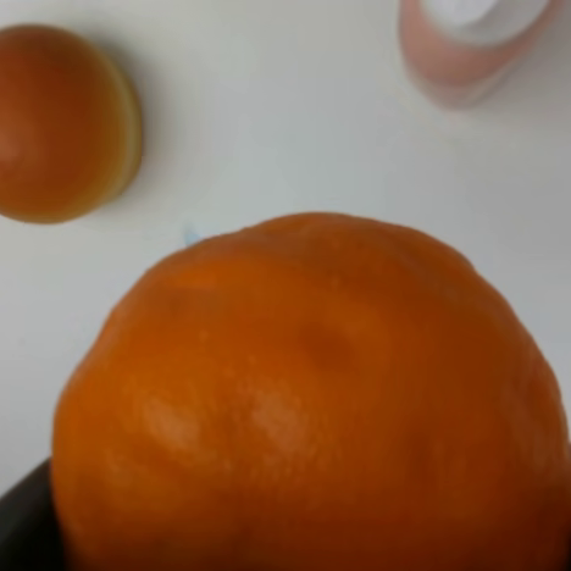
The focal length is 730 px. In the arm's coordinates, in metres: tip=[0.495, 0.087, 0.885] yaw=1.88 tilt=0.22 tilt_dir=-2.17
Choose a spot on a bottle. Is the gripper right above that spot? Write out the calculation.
Bottle: pixel (461, 45)
Spot straight below the gripper: (366, 282)
Error right in the image ≈ 0.024 m
Error up in the image ≈ 0.075 m
Image right, in the arm's axes = (cos(yaw), sin(yaw)) = (cos(1.88), sin(1.88)) = (-0.304, 0.953)
Image up, in the arm's axes = (-sin(yaw), cos(yaw)) = (-0.953, -0.304)
Move = error right × image right + error up × image up = 0.024 × (-0.304, 0.953) + 0.075 × (-0.953, -0.304) = (-0.079, 0.000) m
Goal = tip + move = (0.495, 0.087) + (-0.079, 0.000) = (0.416, 0.087) m
Length of the move = √((-0.079)² + 0.000²) = 0.079 m
Lined up (within 0.02 m)? 0.079 ≥ 0.02, so no
